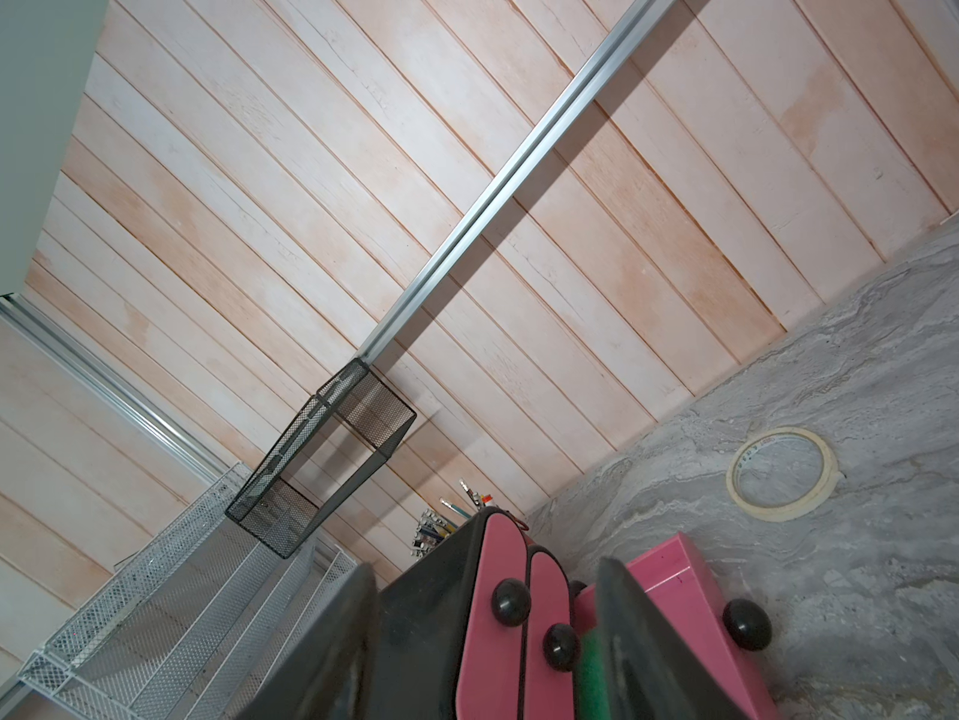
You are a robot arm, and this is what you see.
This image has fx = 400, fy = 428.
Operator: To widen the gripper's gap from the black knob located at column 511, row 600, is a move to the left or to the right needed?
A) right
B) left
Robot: B
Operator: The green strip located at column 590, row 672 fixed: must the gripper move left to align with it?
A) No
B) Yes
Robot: A
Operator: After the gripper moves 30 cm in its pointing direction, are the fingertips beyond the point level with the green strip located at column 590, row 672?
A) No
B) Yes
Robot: B
